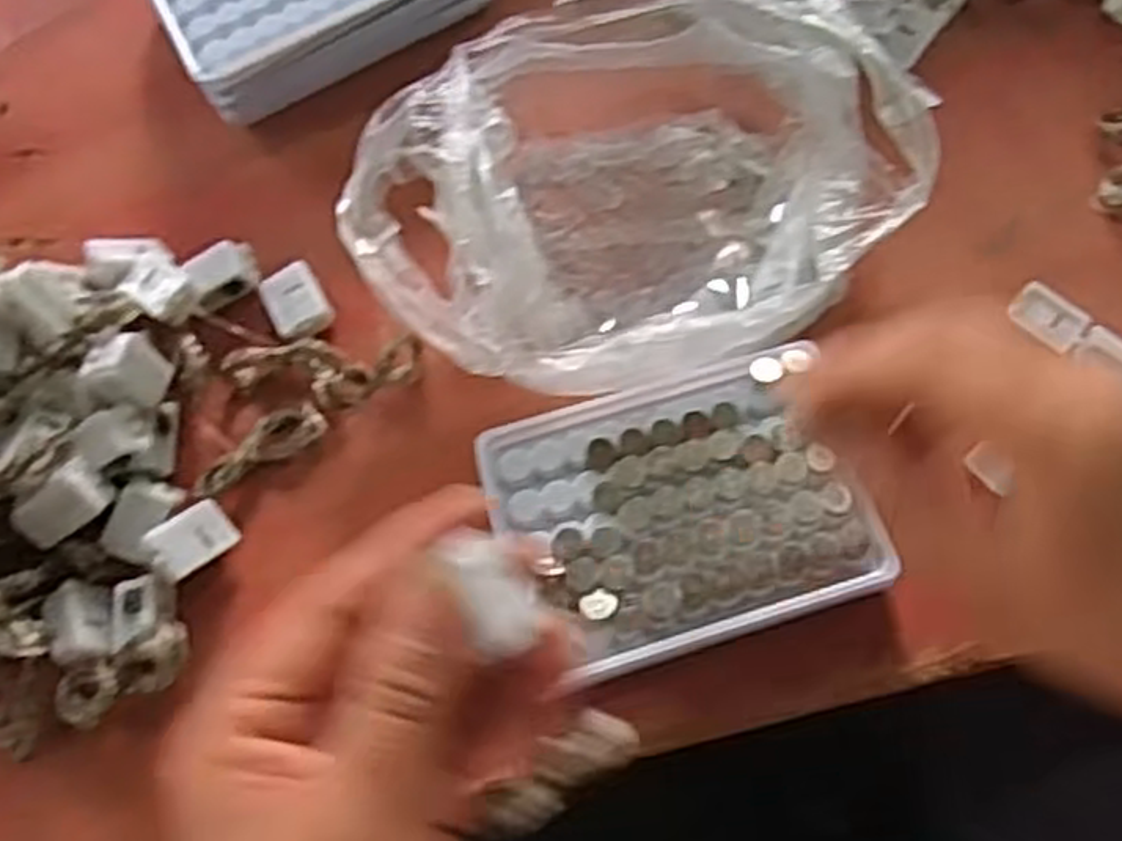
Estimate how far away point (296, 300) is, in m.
0.425
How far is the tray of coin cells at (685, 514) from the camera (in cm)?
39.3
